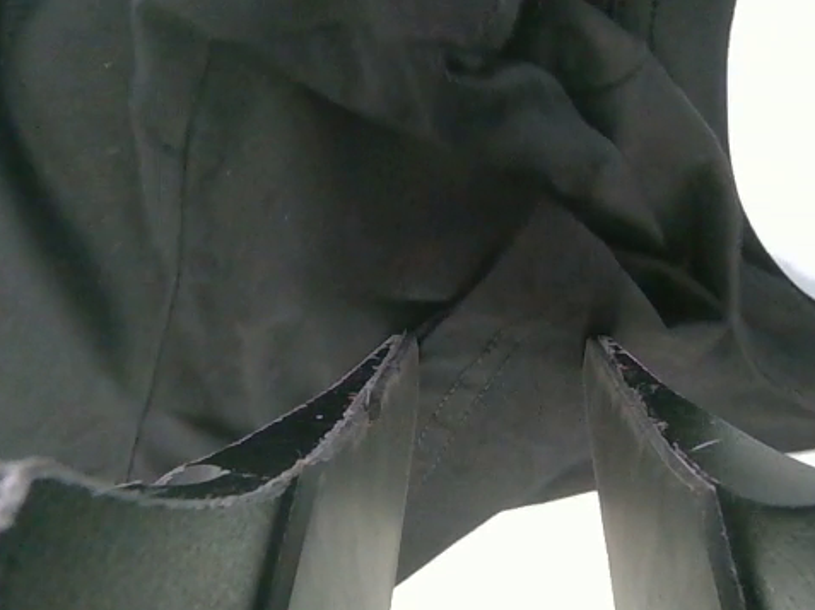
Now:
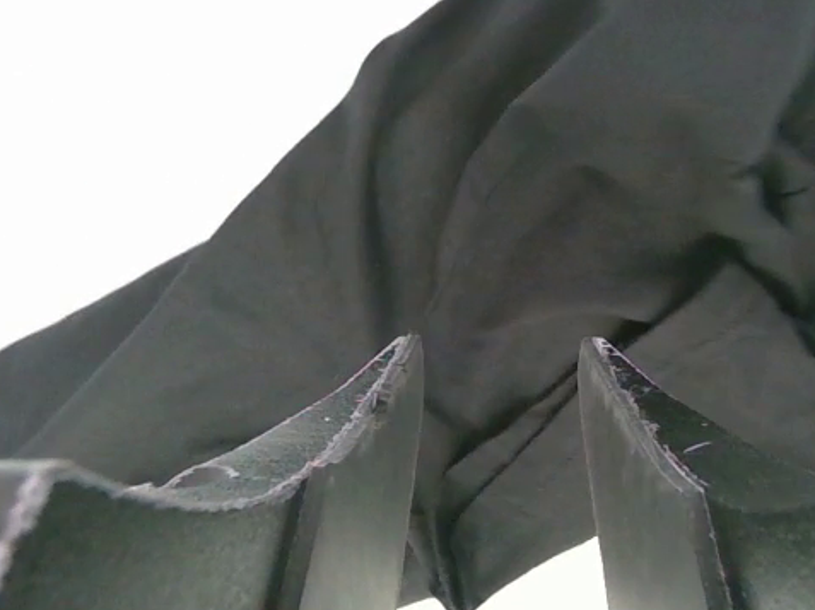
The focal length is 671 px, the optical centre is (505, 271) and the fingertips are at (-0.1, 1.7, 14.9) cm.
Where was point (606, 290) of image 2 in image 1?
[380, 262]
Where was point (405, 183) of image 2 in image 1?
[69, 138]
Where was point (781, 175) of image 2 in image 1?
[588, 60]
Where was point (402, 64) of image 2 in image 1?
out of view
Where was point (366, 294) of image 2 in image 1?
[66, 305]
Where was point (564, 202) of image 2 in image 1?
[300, 141]
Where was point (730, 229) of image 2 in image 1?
[523, 155]
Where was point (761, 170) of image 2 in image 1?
[536, 55]
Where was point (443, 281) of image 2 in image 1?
[173, 270]
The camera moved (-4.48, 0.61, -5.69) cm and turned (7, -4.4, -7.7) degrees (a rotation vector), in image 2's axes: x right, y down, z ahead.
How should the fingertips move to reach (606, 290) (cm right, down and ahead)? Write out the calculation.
Same point in image 1: (380, 262)
Lens distortion: small
With the camera's turn undone = (380, 262) rotated by (-7, 4.4, 7.7) degrees = (429, 331)
Shift in x = 429 - 606 = -177 px
Pixels from centre = 429 - 505 = -76 px
Depth = (focal length · move right - pixels from centre · move ahead) / shift = (671 · (-4.48) - (-76) · (-5.69)) / (-177) = (-3006.08 - 432.44) / (-177) = -3438.52 / (-177) = 19.4 cm
Right of the camera = (x - centre x) · depth / focal length = (606 - 505) · 19.4 / 671 = 2.9 cm
Down from the camera = (y - centre y) · depth / focal length = (290 - 271) · 19.4 / 671 = 0.5 cm
From the fingertips = (right, down, depth) - fingertips = (2.9, 0.5, 19.4) - (-0.1, 1.7, 14.9) = (3.0, -1.2, 4.5) cm
Between the fingers? no
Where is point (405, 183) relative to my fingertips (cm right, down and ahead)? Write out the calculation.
Same point in image 1: (69, 138)
Lens distortion: small
With the camera's turn undone = (69, 138) rotated by (-7, 4.4, 7.7) degrees = (161, 175)
Shift in x = 161 - 405 = -244 px
Pixels from centre = 161 - 505 = -344 px
Depth = (focal length · move right - pixels from centre · move ahead) / shift = (671 · (-4.48) - (-344) · (-5.69)) / (-244) = (-3006.08 - 1957.36) / (-244) = -4963.44 / (-244) = 20.3 cm
Right of the camera = (x - centre x) · depth / focal length = (405 - 505) · 20.3 / 671 = -3.0 cm
Down from the camera = (y - centre y) · depth / focal length = (183 - 271) · 20.3 / 671 = -2.7 cm
From the fingertips = (right, down, depth) - fingertips = (-3.0, -2.7, 20.3) - (-0.1, 1.7, 14.9) = (-2.9, -4.4, 5.4) cm
Between the fingers? no
